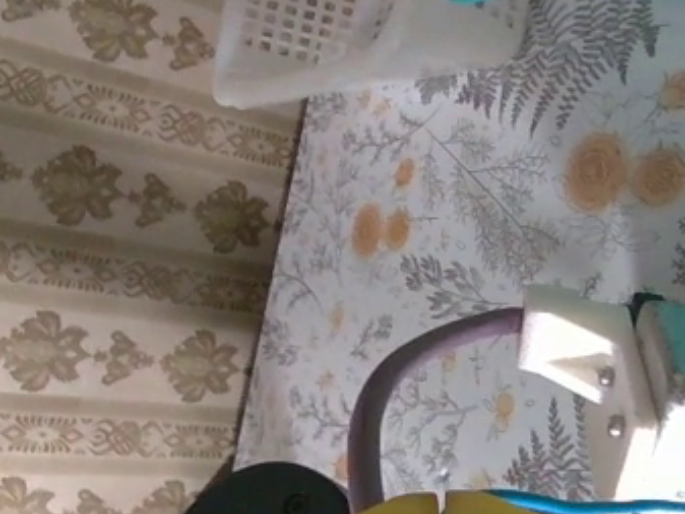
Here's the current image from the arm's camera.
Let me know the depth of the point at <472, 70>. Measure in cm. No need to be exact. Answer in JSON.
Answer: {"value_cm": 47}
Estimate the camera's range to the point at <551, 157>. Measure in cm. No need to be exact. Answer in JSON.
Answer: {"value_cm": 41}
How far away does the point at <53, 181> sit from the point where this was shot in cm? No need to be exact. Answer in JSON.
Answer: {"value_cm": 68}
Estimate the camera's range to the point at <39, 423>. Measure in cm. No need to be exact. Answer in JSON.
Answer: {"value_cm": 70}
